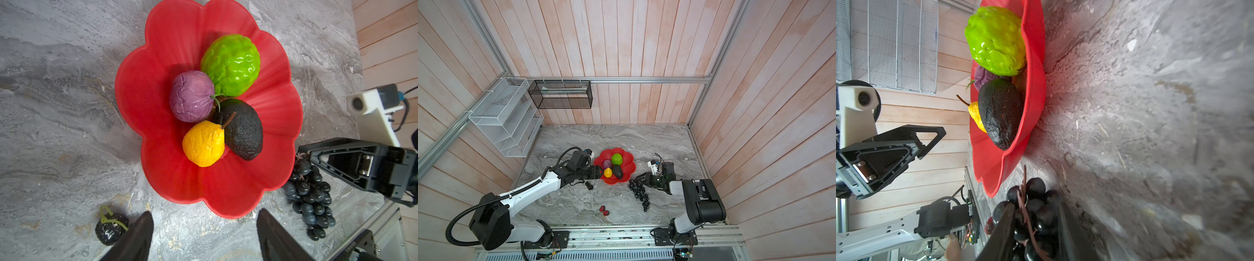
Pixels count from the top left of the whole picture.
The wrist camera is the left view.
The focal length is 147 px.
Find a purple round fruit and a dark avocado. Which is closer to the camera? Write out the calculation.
Purple round fruit: pixel (192, 95), depth ≈ 15.8 cm
Dark avocado: pixel (243, 130), depth ≈ 18.1 cm
Compare the depths: 15.8 < 18.1
Answer: purple round fruit
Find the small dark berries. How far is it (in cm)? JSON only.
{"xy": [110, 227], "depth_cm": 14.9}
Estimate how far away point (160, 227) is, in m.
0.186
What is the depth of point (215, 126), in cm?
16.5
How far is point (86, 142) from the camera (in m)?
0.162
